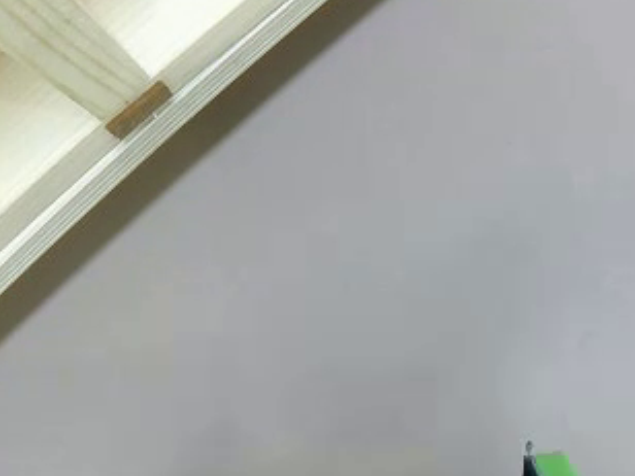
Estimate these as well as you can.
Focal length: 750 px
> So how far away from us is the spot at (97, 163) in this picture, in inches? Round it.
About 8 inches.
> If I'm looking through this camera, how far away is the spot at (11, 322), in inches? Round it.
That's 10 inches.
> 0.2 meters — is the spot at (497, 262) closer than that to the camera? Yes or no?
No.
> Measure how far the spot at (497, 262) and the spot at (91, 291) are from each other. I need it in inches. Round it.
I get 6 inches.
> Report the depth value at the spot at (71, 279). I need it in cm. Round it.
26 centimeters from the camera.
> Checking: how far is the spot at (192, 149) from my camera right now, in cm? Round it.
It's 26 centimeters away.
